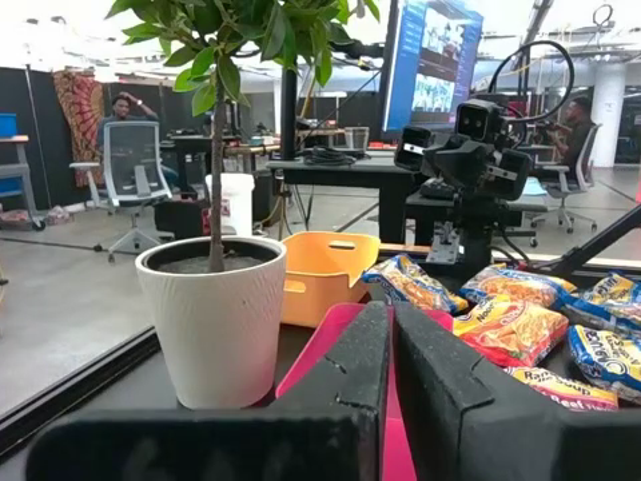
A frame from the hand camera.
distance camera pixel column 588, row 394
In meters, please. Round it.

0.34

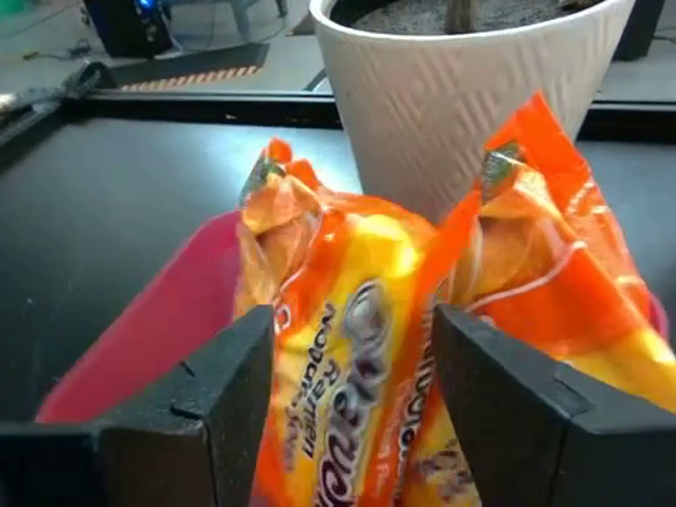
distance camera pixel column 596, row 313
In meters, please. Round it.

0.10

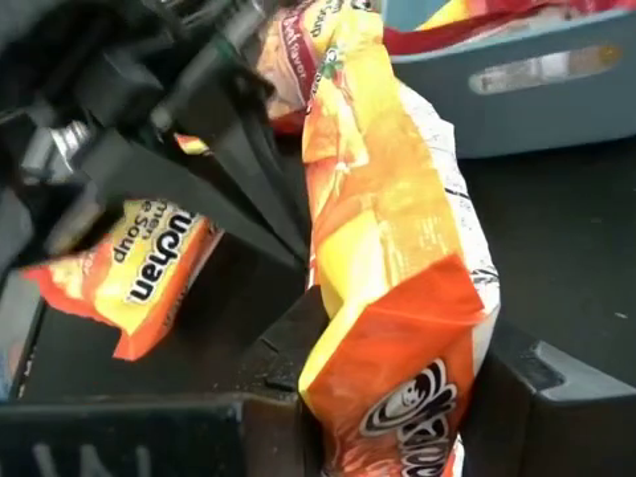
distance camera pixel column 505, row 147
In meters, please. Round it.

0.18

